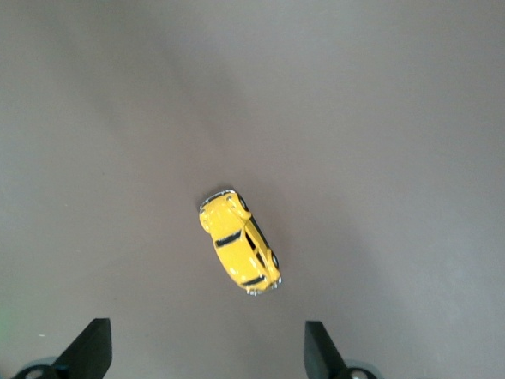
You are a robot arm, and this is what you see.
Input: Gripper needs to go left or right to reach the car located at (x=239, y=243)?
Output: right
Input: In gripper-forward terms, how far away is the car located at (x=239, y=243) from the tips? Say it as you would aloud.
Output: fifteen centimetres
